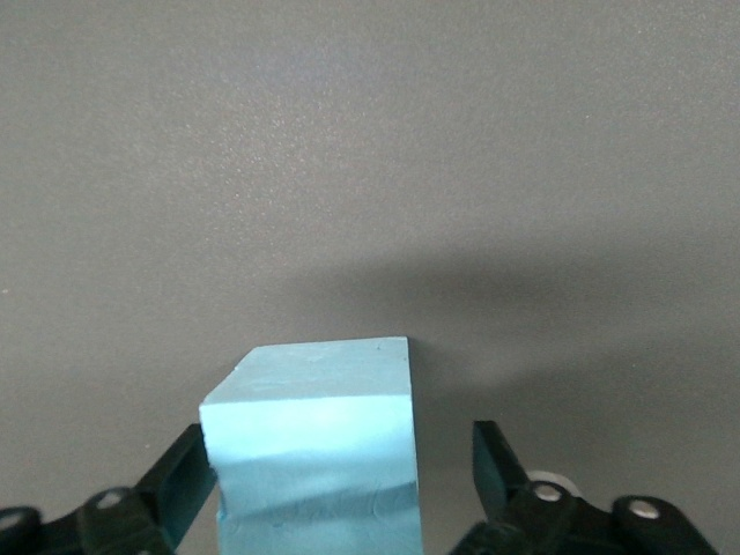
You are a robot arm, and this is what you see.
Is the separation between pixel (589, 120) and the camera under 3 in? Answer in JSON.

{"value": false}

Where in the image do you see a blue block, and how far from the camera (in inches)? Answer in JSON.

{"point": [319, 445], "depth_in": 4.8}

